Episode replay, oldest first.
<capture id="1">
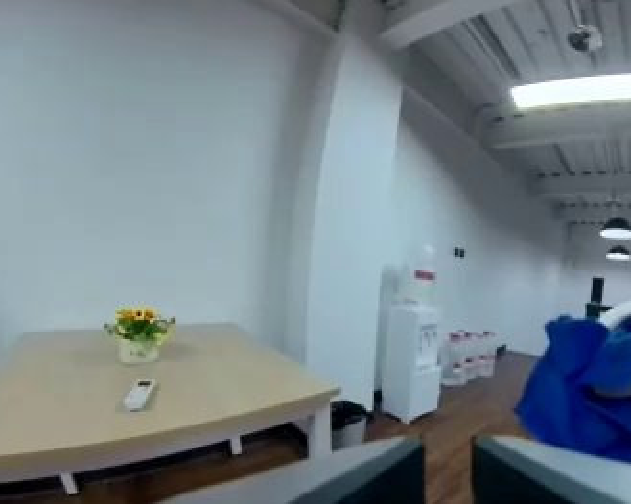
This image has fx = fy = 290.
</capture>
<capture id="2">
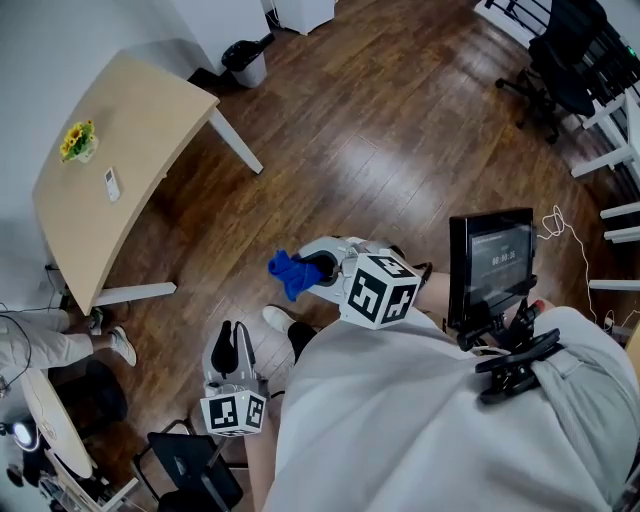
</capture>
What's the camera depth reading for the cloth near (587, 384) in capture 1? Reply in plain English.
Depth: 0.12 meters.

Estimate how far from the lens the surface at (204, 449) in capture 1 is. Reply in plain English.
Around 1.39 meters.

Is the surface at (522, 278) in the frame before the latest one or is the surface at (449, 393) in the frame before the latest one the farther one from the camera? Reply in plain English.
The farther one is the surface at (522, 278) in the frame before the latest one.

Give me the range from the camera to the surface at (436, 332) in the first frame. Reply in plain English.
Depth: 1.78 meters.

